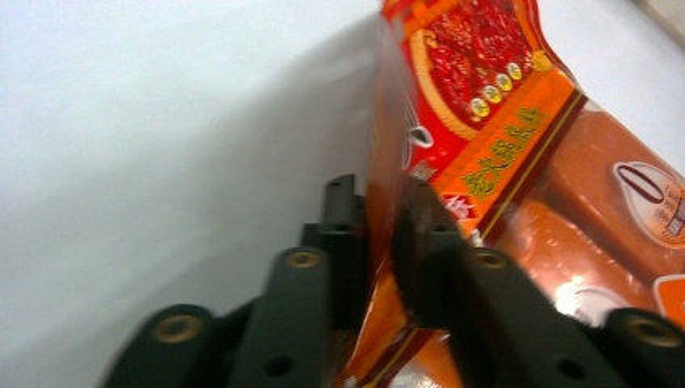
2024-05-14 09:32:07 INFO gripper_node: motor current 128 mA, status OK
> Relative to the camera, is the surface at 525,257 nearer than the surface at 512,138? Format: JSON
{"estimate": true}
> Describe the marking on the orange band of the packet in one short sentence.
It has a line of gold-coloured Chinese characters with dark edges.
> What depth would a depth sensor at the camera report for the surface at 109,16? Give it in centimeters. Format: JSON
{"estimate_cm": 11.9}
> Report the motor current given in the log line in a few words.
128 mA
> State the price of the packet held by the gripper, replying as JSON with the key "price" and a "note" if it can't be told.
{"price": null, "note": "The price can't be told from the photo."}
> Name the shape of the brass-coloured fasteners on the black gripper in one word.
Round
